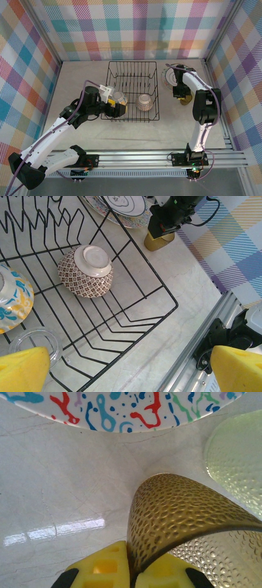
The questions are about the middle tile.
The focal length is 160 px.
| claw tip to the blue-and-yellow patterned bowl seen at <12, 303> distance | 8.2 in |
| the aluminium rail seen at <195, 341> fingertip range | 17.0 in |
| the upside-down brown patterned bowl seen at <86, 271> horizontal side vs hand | Left |
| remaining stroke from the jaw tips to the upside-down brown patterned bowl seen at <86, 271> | 8.3 in |
